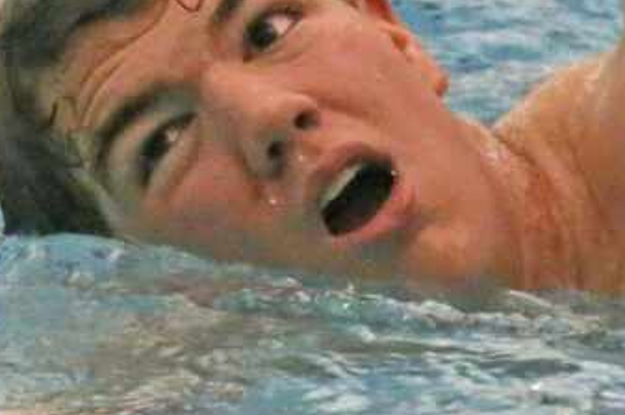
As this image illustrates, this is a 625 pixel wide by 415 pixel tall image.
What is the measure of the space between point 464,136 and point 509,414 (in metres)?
0.55

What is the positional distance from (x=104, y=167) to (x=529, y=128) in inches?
16.4

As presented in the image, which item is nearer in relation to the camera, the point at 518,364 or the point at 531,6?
the point at 518,364

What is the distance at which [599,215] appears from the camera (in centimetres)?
510

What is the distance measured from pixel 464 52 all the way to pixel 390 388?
2735 millimetres

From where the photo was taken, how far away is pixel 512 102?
23.1 ft

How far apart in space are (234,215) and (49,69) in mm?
323

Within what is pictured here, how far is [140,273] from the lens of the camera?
17.1ft

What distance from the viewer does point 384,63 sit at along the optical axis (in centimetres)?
504

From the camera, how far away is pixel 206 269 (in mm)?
5096

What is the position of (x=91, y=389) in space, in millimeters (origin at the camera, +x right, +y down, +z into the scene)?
(-181, 150, 4783)

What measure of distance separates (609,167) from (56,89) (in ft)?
1.66

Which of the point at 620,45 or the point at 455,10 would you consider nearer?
the point at 620,45

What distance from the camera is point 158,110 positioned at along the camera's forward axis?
16.5ft

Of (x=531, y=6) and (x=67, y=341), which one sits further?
(x=531, y=6)

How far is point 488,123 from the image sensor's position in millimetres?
6938

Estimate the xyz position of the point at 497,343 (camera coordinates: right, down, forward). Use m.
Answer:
(0.16, 0.11, 4.86)

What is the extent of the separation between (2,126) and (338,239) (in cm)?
56

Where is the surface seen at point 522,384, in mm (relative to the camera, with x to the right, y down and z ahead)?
(168, 142, 4669)

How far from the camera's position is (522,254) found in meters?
5.01

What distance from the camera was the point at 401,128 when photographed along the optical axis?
193 inches
